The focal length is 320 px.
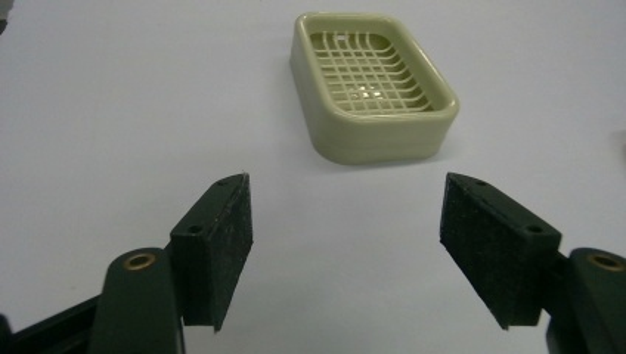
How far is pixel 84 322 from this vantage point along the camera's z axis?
6.1cm

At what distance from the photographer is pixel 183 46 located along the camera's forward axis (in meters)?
0.25

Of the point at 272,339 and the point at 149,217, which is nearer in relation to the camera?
the point at 272,339

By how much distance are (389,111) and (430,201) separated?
60mm

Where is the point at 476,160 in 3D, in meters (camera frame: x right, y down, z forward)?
(0.106, -0.011, 0.208)

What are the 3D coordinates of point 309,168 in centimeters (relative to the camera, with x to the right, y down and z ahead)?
(-0.2, -0.5, 18.7)

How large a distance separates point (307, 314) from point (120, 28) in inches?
10.24

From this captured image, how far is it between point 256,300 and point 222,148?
91mm

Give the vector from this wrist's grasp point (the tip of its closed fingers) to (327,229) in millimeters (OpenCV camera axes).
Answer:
(-3, 19, 50)

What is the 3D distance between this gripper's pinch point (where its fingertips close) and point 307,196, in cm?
6.3

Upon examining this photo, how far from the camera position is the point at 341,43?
246 mm

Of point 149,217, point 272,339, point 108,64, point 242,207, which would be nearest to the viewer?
point 242,207

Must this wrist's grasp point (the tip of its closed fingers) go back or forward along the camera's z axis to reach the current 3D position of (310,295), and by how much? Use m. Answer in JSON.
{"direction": "forward", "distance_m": 0.029}

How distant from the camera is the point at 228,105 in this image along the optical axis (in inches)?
8.36

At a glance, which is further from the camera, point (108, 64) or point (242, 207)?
point (108, 64)

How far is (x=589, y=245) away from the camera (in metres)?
0.18

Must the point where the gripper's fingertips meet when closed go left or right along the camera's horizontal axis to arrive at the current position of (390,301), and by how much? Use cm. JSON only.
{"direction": "right", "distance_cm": 2.5}

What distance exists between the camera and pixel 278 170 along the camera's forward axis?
183 mm

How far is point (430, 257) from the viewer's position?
0.527 feet

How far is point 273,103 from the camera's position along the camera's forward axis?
218 millimetres

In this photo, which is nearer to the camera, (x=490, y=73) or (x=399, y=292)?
(x=399, y=292)

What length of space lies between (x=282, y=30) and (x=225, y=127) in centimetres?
13.0

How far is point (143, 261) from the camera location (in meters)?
0.07

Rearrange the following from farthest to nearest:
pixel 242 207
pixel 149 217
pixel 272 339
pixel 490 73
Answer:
pixel 490 73 → pixel 149 217 → pixel 272 339 → pixel 242 207

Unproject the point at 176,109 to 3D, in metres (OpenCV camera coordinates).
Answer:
(-0.087, -0.043, 0.204)

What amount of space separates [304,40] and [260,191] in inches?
4.14

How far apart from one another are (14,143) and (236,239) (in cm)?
17.0
